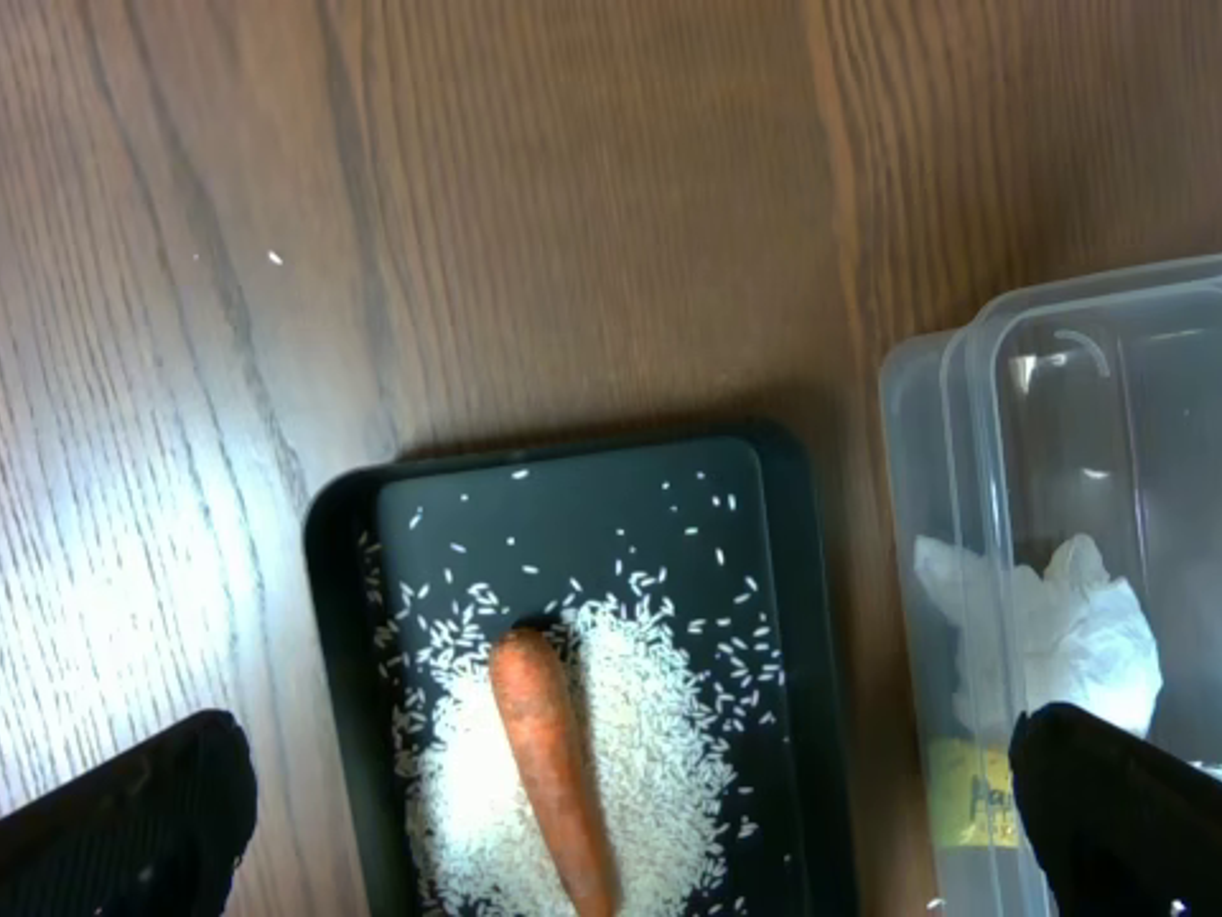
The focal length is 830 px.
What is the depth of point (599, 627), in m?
0.34
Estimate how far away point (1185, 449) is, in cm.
34.1
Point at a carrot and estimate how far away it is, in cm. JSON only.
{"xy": [528, 673], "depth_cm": 31.8}
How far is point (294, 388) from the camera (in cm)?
32.4
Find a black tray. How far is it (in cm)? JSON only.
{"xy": [589, 492], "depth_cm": 33.9}
